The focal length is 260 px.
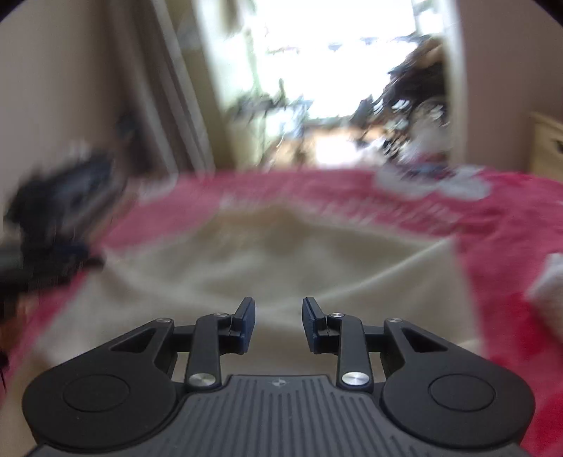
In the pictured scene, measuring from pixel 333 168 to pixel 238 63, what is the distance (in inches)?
76.63

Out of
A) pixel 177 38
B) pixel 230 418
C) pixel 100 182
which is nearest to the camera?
pixel 230 418

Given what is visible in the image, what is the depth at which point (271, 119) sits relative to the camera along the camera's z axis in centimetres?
233.8

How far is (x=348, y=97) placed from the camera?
2467 millimetres

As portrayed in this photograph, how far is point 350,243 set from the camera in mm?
236

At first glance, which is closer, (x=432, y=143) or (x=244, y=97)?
(x=432, y=143)

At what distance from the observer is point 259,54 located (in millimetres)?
1966

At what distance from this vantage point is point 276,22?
2.07 meters

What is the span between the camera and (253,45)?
1847 millimetres

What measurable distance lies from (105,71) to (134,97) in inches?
13.32

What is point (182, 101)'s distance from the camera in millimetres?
1299

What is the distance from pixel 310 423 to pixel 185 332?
62 millimetres

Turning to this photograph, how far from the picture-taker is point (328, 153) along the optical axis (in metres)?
1.93

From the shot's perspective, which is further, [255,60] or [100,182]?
[255,60]

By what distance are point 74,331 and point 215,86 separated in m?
1.75

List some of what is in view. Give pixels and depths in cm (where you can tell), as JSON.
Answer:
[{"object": "sweater", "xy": [282, 253], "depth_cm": 25.1}, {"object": "pale checked garment", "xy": [549, 285]}]

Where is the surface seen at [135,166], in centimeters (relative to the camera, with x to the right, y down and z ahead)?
(-86.8, -46.3, 137.9)

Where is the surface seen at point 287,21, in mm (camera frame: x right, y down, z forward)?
(90, -2406, 2108)
